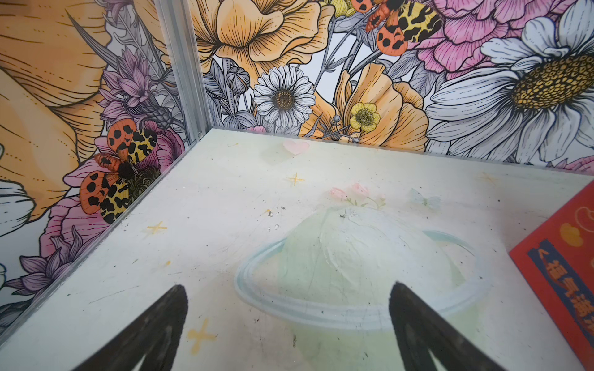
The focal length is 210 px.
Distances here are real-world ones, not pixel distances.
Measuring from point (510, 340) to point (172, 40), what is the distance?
57.3 centimetres

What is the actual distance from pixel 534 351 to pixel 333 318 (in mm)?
168

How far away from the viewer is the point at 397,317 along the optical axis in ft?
0.298

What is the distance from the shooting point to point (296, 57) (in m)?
0.385

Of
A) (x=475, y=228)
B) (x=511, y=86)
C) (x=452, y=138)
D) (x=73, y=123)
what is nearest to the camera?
(x=73, y=123)

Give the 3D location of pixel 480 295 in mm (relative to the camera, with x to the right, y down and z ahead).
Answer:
(191, 109, 209)

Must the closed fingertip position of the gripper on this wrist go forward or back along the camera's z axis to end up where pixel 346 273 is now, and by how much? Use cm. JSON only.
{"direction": "forward", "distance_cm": 12.6}

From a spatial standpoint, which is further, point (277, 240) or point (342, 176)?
point (342, 176)

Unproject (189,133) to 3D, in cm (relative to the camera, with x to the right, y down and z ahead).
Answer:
(-22.7, -9.6, 47.2)

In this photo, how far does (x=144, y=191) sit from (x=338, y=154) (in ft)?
1.154

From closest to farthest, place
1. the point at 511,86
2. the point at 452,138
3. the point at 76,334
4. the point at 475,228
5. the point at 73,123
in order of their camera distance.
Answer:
the point at 76,334 → the point at 73,123 → the point at 475,228 → the point at 511,86 → the point at 452,138

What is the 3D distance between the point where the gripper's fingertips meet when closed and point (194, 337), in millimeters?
135

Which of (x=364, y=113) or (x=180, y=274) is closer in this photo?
(x=180, y=274)

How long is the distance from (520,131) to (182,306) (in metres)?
0.576

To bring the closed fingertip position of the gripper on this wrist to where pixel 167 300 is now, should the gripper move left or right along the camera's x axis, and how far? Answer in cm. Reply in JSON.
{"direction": "left", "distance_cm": 4.8}

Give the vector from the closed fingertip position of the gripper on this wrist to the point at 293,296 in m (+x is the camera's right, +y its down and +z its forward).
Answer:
(0.004, 0.055, 0.108)

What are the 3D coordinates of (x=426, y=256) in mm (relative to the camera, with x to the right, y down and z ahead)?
(158, 83, 239)

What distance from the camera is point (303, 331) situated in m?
0.180

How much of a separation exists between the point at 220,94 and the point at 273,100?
0.119 m

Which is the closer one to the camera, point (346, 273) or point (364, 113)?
point (346, 273)

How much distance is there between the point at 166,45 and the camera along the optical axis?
0.370 metres

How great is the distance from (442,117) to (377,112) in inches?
4.72

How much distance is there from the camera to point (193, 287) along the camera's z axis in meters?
0.204

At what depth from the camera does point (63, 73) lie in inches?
9.06

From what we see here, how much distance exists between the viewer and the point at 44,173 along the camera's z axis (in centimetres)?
22.5

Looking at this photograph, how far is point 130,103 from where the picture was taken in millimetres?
317

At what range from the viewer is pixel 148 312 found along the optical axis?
0.076m
